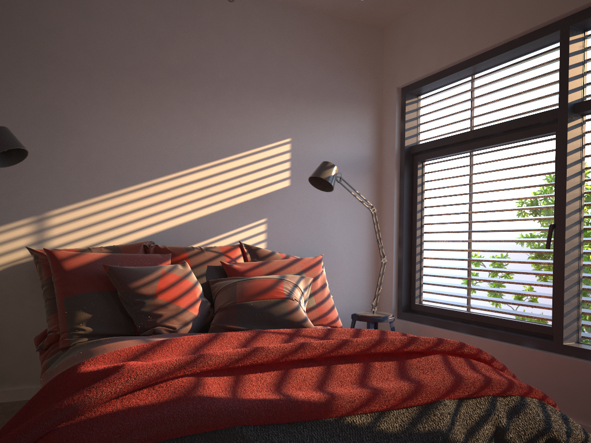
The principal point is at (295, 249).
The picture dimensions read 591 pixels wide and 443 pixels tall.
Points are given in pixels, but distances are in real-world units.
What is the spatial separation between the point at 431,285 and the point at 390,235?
1.78ft

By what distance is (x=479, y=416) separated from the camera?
1.90 m

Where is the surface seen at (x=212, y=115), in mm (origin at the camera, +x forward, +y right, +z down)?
(3775, -616, -990)

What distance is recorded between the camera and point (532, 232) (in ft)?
10.7

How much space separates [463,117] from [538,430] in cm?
255

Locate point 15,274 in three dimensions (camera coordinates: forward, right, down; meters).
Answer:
(3.23, -1.77, 0.16)

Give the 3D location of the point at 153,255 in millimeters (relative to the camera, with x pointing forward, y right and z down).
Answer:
(3215, -891, 35)

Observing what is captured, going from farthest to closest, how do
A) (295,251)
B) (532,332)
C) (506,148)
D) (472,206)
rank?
1. (295,251)
2. (472,206)
3. (506,148)
4. (532,332)

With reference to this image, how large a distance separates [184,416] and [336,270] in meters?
2.87

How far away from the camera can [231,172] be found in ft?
12.6

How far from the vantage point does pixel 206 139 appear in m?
3.76

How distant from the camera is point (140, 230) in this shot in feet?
11.7

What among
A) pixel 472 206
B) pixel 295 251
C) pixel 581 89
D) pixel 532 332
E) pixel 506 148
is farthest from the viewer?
pixel 295 251

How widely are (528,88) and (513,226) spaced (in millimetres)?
899

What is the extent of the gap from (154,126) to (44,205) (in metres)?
0.91

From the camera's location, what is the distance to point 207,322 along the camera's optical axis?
291 cm

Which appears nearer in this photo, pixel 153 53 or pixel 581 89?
pixel 581 89

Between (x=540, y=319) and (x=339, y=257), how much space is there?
5.33ft

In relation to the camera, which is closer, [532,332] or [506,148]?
[532,332]

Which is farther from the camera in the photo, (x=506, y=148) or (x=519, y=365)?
(x=506, y=148)

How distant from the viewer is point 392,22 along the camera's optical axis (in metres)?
4.32

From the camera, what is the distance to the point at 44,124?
329cm

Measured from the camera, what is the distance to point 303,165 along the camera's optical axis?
411 cm
